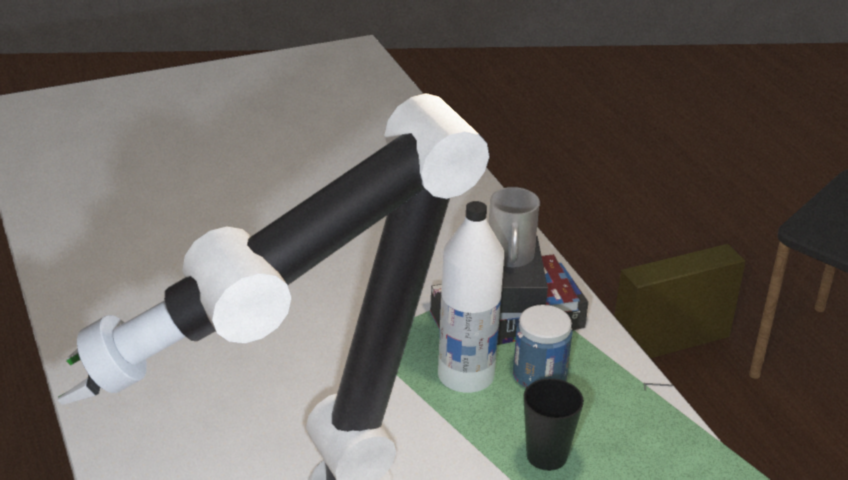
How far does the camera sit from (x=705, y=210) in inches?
159.00

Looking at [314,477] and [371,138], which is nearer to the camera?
[314,477]

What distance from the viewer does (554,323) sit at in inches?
75.96

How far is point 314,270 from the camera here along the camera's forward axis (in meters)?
2.21

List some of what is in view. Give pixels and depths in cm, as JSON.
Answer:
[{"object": "cup", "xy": [550, 432], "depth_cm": 177.8}, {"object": "jar", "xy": [542, 345], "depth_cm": 191.3}]

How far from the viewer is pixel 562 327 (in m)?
1.92

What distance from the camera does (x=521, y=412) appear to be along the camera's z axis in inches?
76.00

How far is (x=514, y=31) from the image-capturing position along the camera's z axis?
4885mm

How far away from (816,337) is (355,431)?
2.21 meters

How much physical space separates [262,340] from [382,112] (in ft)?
2.48

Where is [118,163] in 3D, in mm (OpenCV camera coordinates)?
(-584, -146, 2467)

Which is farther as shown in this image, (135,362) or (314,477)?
(314,477)

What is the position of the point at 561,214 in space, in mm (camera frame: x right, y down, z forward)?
(426, -79, 3998)

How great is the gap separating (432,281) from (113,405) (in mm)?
576

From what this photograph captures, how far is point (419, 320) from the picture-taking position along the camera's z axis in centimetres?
210.2

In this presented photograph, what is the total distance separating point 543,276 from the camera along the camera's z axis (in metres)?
2.00

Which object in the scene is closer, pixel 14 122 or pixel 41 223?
pixel 41 223

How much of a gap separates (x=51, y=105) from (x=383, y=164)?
140.2cm
